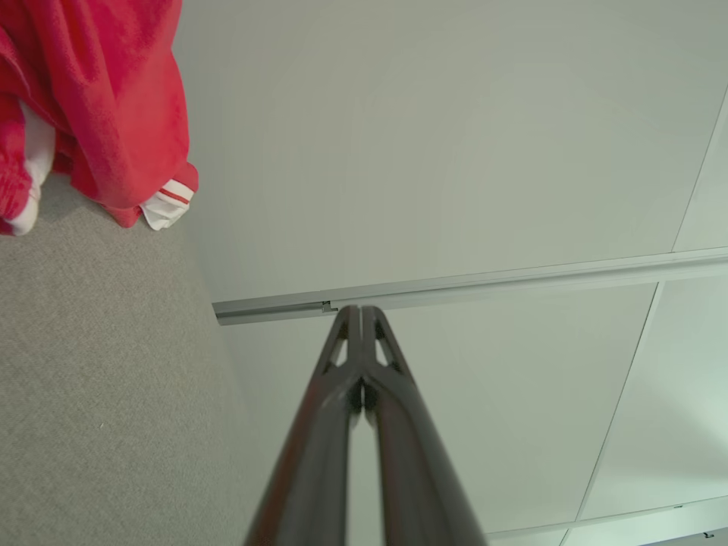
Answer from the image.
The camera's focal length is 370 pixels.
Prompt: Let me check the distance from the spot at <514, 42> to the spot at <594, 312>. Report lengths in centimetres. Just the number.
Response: 62.7

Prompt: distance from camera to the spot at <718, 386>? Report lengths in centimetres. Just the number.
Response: 102.8

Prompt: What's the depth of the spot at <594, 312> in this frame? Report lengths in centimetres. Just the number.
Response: 87.1

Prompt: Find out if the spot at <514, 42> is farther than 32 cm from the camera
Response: Yes

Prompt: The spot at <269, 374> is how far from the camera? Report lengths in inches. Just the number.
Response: 34.7

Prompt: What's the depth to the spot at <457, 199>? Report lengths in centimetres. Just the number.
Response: 71.8

